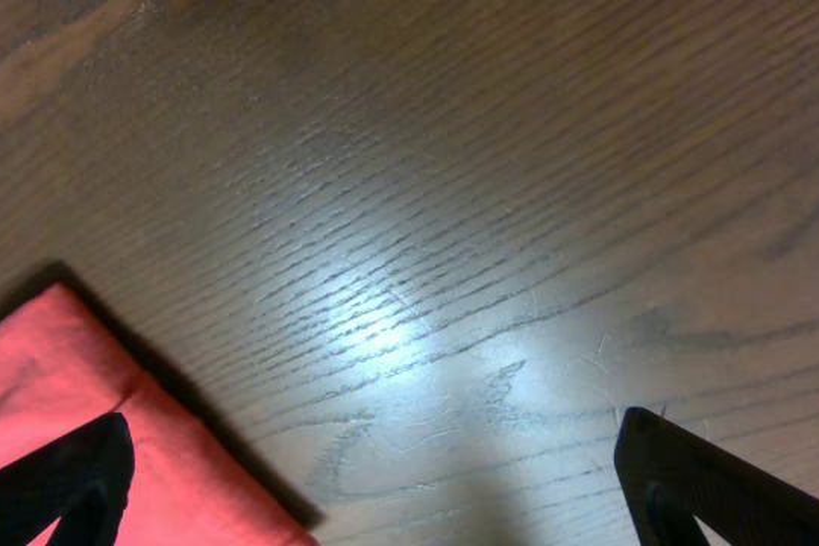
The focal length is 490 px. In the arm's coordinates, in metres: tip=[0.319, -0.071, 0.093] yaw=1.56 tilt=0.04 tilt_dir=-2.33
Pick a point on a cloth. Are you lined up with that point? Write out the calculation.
Cloth: pixel (46, 373)
Spot straight below the gripper: (379, 254)
Gap right in the picture ≈ -0.143 m
Gap up in the picture ≈ -0.055 m
Picture right, in the arm's axes = (cos(yaw), sin(yaw)) = (cos(1.56), sin(1.56)) = (0.011, 1.000)
Picture up, in the arm's axes = (-sin(yaw), cos(yaw)) = (-1.000, 0.011)
Move = gap right × picture right + gap up × picture up = -0.143 × (0.011, 1.000) + (-0.055) × (-1.000, 0.011) = (0.053, -0.144) m
New position = tip + move = (0.319, -0.071) + (0.053, -0.144) = (0.372, -0.215) m
Distance to move = √(0.053² + (-0.144)²) = 0.153 m
Lined up (within 0.02 m)? 0.153 ≥ 0.02, so no
